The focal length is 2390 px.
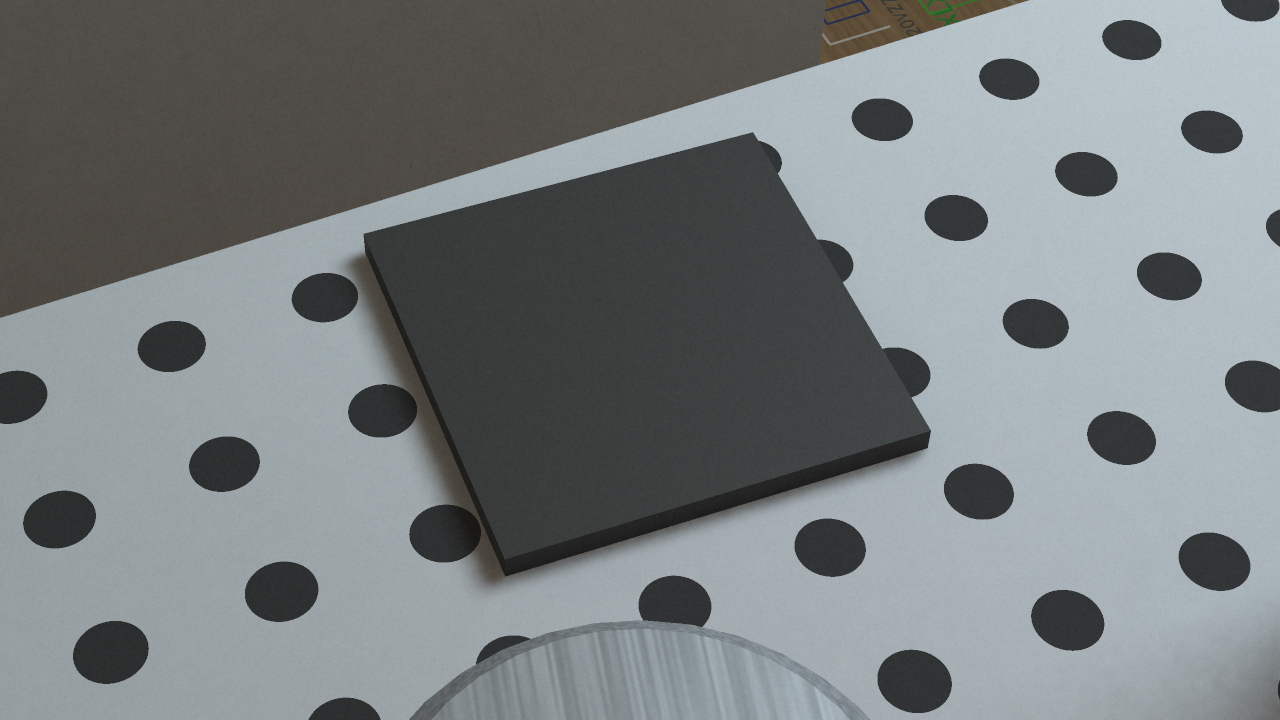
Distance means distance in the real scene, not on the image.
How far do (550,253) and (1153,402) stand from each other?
127 millimetres

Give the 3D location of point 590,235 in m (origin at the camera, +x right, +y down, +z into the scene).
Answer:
(-0.010, -0.026, 0.503)

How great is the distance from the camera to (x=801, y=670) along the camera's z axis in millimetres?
314

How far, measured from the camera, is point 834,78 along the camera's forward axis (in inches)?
21.41

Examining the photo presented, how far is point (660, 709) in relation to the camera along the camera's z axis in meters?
0.307

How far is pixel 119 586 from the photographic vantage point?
17.68 inches

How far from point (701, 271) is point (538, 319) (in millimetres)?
36

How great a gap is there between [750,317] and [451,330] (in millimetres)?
61

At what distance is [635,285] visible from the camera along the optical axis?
494mm

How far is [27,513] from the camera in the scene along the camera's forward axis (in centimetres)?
45.9

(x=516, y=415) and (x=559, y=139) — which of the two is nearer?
(x=516, y=415)

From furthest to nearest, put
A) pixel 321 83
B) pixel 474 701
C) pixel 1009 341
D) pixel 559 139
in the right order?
pixel 559 139 → pixel 321 83 → pixel 1009 341 → pixel 474 701

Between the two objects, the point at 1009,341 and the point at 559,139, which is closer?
the point at 1009,341

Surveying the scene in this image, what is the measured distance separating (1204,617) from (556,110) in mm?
426

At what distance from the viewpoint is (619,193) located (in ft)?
1.676

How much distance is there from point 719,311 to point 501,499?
0.065 meters

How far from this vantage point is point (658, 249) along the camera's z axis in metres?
0.501

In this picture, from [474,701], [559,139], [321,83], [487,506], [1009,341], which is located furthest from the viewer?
[559,139]

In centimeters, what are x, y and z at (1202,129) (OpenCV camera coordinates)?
(12.6, -5.2, 53.6)

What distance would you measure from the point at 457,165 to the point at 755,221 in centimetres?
33.7

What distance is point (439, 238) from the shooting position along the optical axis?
501 mm

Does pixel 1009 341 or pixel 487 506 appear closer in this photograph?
pixel 487 506

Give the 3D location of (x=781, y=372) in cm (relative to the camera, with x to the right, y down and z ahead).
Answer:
(2.8, 0.3, 48.0)
